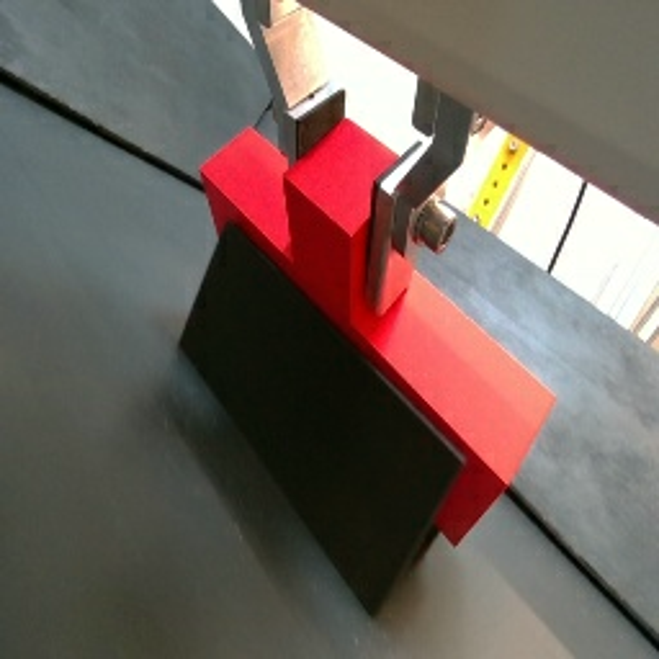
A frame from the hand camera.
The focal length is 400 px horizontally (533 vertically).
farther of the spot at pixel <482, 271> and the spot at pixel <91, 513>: the spot at pixel <482, 271>
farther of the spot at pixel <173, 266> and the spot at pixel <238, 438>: the spot at pixel <173, 266>
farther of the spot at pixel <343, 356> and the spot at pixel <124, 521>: the spot at pixel <343, 356>
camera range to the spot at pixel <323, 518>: 0.14 metres
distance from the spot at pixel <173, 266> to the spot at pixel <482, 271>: 0.32 metres
